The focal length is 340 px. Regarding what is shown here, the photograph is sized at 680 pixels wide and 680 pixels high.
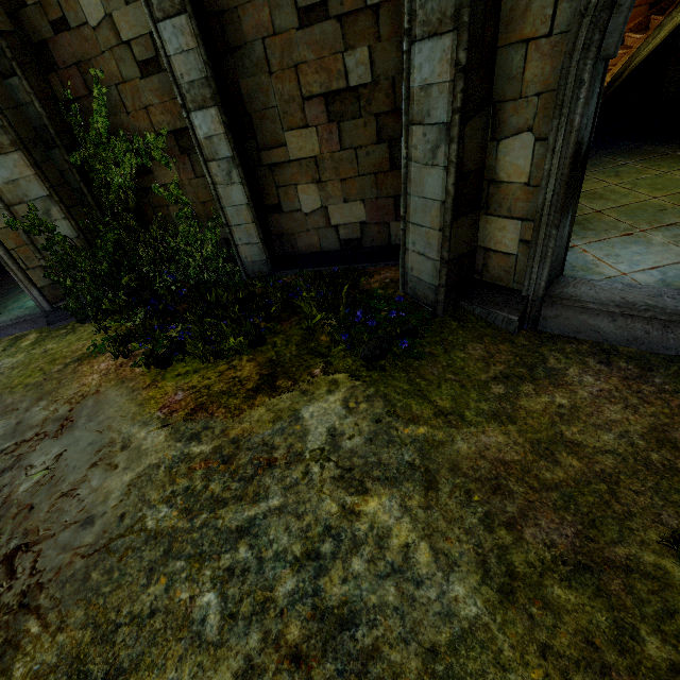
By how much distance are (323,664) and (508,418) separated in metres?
2.75

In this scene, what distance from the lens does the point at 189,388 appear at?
485 cm

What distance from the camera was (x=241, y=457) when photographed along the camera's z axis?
12.2 ft

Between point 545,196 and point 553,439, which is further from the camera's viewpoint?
point 545,196

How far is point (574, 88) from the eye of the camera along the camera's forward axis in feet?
10.9

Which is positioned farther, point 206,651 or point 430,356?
point 430,356

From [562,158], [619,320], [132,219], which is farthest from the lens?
[132,219]

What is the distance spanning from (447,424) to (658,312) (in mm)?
2795

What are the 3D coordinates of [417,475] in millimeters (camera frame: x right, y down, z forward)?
(747, 1313, 3295)

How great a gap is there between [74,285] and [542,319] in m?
8.60

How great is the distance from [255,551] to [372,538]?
1016mm

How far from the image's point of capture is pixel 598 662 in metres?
2.16

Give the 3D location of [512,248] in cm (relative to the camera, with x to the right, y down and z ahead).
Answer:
(231, -123, 455)

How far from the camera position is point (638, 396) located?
3.68 metres

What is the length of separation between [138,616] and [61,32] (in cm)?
895

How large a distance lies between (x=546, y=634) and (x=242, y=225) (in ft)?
22.9

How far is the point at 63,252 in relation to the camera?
6938 mm

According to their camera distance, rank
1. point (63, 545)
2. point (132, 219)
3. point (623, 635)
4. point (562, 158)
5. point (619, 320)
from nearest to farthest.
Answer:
point (623, 635), point (63, 545), point (562, 158), point (619, 320), point (132, 219)

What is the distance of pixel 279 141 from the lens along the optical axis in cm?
614

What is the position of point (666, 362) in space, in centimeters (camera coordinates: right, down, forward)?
(382, 27, 397)

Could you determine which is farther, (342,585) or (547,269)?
(547,269)

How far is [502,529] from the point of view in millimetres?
2859

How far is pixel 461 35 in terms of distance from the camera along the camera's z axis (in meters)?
3.30
